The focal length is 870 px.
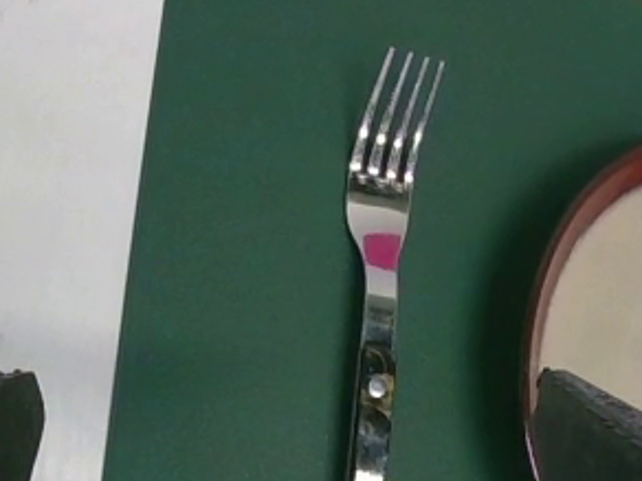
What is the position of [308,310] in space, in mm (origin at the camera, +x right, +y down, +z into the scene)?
(-4, 23, 280)

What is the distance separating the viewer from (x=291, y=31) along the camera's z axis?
299 millimetres

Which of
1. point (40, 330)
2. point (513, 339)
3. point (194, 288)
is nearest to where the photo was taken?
point (40, 330)

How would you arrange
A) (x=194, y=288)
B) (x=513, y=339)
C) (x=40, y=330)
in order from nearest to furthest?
1. (x=40, y=330)
2. (x=194, y=288)
3. (x=513, y=339)

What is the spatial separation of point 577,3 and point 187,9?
16.3 cm

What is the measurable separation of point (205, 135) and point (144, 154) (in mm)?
22

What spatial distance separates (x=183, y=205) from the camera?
0.27 metres

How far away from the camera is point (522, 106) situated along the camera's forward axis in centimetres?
33.2

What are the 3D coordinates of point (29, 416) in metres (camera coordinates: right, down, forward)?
(-0.050, 0.030, 0.145)

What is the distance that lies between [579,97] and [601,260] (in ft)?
0.22

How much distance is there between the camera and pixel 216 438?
0.26m

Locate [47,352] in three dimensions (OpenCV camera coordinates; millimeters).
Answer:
(-79, 32, 245)

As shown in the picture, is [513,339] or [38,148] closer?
[38,148]

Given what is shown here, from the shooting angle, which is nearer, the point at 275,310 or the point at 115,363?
the point at 115,363

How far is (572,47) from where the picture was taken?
13.72 inches

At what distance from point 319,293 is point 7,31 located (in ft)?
0.41

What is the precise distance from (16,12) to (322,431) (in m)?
0.16

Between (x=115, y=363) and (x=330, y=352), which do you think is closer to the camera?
(x=115, y=363)

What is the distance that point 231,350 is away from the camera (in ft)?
0.87

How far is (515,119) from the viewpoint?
0.33 m

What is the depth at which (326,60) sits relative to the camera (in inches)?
11.89

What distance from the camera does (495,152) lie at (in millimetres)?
322
